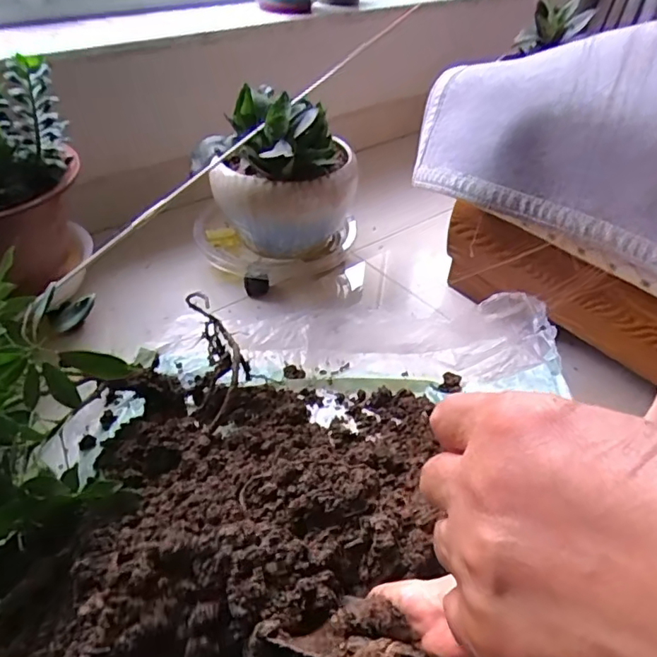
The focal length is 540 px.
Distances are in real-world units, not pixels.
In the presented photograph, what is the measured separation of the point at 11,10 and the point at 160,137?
36.6 cm

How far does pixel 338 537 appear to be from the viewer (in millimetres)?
512

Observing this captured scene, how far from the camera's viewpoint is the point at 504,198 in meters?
0.715

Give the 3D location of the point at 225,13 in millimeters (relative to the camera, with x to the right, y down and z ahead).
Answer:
(-224, -686, 1184)

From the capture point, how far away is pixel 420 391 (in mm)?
806

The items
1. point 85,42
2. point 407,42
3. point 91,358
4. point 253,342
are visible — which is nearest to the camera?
point 91,358

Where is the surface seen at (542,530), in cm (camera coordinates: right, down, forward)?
(5.4, 5.2, 13.9)

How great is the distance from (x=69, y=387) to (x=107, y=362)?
0.040 m

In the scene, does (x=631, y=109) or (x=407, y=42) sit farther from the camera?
(x=407, y=42)

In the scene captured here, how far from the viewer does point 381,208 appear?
3.795ft

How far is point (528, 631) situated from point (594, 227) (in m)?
0.631

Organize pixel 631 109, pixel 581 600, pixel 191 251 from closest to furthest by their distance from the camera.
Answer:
pixel 581 600 → pixel 631 109 → pixel 191 251

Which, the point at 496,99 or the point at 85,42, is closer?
the point at 496,99

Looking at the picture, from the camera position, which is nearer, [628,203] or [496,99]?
[628,203]

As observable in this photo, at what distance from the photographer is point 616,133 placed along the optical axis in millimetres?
614

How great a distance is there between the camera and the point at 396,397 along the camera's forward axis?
787 millimetres

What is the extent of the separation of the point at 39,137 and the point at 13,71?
3.24 inches

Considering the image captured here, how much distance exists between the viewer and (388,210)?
1.165m

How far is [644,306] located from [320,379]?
17.63 inches

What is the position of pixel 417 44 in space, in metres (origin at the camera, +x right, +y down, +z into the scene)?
(0.217, -0.692, 1.324)

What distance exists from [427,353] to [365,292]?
3.231 ft

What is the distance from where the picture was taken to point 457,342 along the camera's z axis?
852 mm

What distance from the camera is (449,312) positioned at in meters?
1.078
